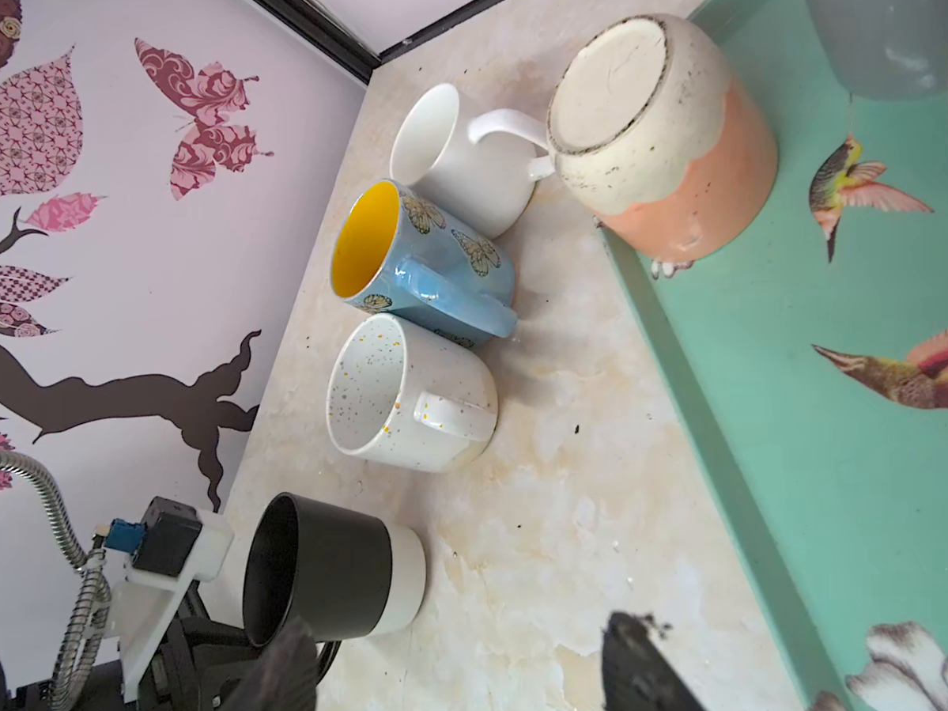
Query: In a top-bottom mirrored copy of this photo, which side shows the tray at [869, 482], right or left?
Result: Right.
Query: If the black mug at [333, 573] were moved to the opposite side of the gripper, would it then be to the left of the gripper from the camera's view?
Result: No.
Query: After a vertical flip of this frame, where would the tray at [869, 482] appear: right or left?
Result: Right.
